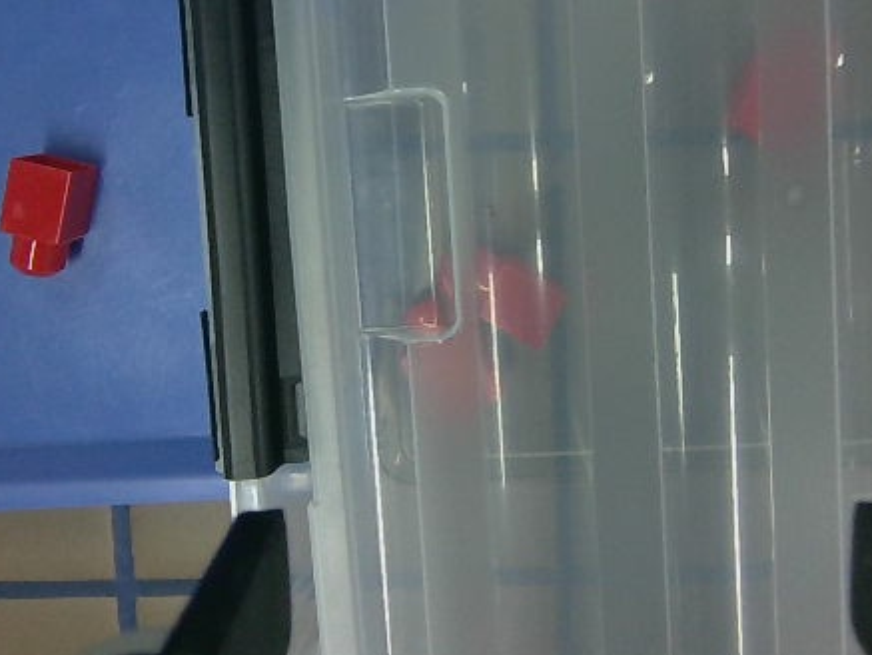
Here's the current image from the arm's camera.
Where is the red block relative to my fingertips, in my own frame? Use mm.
left: 234 millimeters; up: 16 millimeters; forward: 297 millimeters
